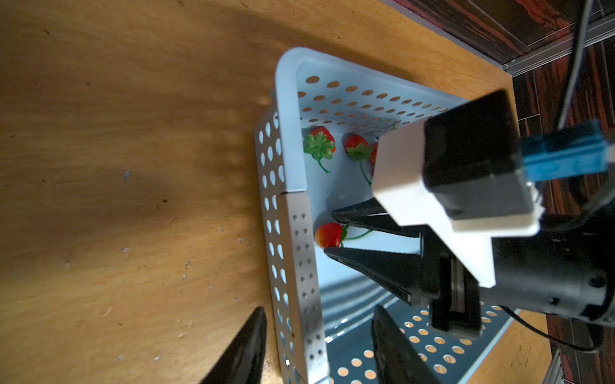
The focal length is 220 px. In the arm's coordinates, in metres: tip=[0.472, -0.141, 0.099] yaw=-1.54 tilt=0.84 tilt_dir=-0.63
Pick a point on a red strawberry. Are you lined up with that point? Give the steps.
Red strawberry: at (319, 144)
Spot straight below the gripper: (311, 314)
Offset right in the picture ≈ 0.050 m
Offset up in the picture ≈ 0.104 m
Picture right, in the arm's axes = (cos(yaw), sin(yaw)) = (cos(-1.54), sin(-1.54)) = (0.031, -1.000)
Picture up, in the arm's axes = (-sin(yaw), cos(yaw)) = (1.000, 0.031)
Move = offset right × picture right + offset up × picture up = 0.050 × (0.031, -1.000) + 0.104 × (1.000, 0.031) = (0.106, -0.047) m
New position = tip + move = (0.472, -0.141) + (0.106, -0.047) = (0.578, -0.188) m
Distance to move = √(0.106² + (-0.047)²) = 0.116 m
Lined up (within 0.02 m)? 0.116 ≥ 0.02, so no
